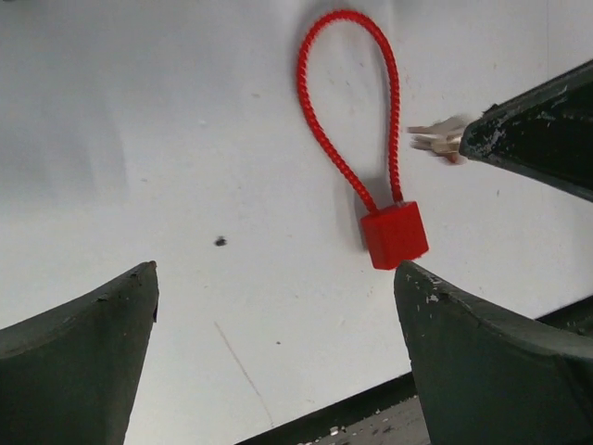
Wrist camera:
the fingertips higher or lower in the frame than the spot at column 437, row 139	Lower.
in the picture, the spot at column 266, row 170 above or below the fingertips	Above.
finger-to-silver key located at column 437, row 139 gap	6.2 inches.
